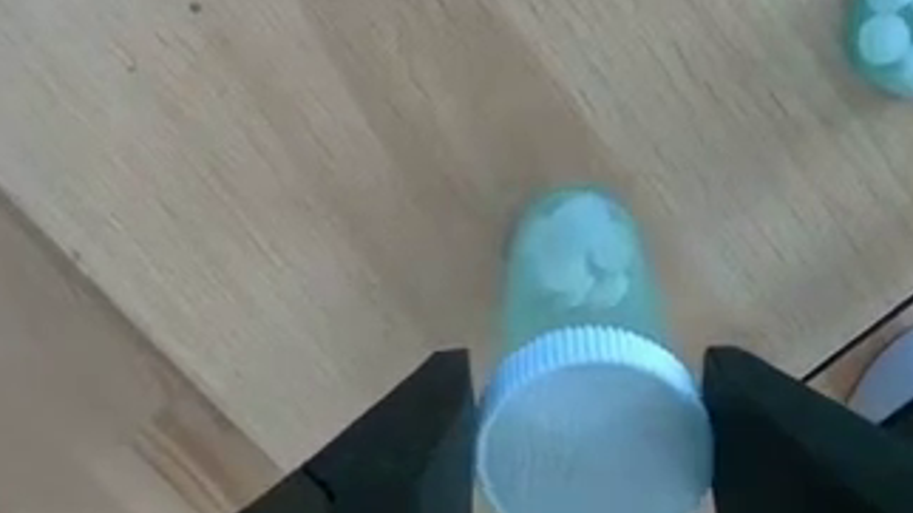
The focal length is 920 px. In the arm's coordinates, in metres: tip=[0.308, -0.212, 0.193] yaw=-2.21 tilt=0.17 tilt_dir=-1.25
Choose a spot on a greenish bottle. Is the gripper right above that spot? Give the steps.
Greenish bottle: at (577, 369)
Spot straight below the gripper: (602, 382)
Gap right in the picture ≈ -0.005 m
Gap up in the picture ≈ 0.007 m
Picture right, in the arm's axes = (cos(yaw), sin(yaw)) = (cos(-2.21), sin(-2.21)) = (-0.597, -0.803)
Picture up, in the arm's axes = (-sin(yaw), cos(yaw)) = (0.803, -0.597)
Move = gap right × picture right + gap up × picture up = -0.005 × (-0.597, -0.803) + 0.007 × (0.803, -0.597) = (0.009, 0.000) m
New position = tip + move = (0.308, -0.212) + (0.009, 0.000) = (0.317, -0.212) m
Length of the move = √(0.009² + 0.000²) = 0.009 m
Lined up (within 0.02 m)? 0.009 < 0.02, so yes
